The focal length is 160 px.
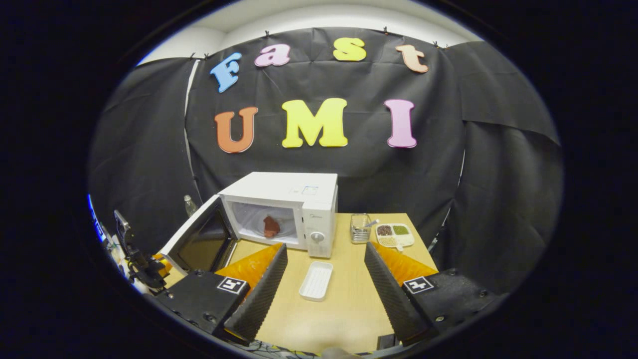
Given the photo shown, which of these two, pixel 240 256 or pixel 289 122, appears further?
pixel 289 122

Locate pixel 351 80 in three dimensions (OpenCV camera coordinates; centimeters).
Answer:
(16.8, -63.8, 68.1)

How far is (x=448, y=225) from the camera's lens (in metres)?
0.837

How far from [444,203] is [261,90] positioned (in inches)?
55.84

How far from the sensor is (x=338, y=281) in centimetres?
42.3

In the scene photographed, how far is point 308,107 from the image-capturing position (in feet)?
2.555

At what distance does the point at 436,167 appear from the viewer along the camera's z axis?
753mm

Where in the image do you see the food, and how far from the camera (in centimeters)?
(271,226), 63.9 centimeters

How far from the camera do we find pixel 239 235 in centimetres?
57.8

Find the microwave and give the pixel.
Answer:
(284, 209)

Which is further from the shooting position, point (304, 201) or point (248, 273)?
point (304, 201)

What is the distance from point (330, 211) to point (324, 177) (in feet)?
0.915

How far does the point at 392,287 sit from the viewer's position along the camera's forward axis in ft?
0.224

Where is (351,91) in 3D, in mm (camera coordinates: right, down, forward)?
(165, -562, 709)

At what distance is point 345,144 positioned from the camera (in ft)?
2.677

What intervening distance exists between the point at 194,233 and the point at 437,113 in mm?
1258

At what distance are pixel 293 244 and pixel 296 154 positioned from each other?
1.801 ft

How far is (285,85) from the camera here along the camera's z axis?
2.393ft
